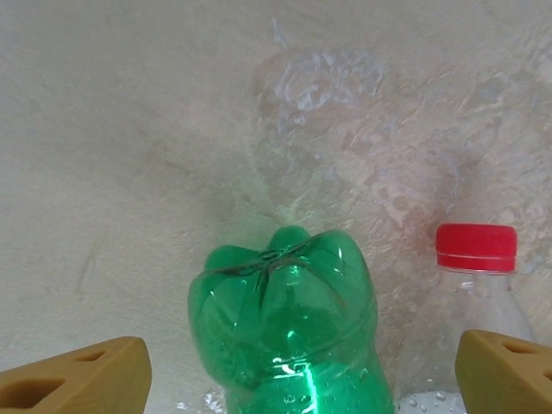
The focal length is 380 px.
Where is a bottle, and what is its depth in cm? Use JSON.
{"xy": [284, 316], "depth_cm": 10.7}
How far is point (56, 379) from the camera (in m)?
0.071
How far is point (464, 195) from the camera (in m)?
0.187
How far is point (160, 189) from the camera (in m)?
0.143
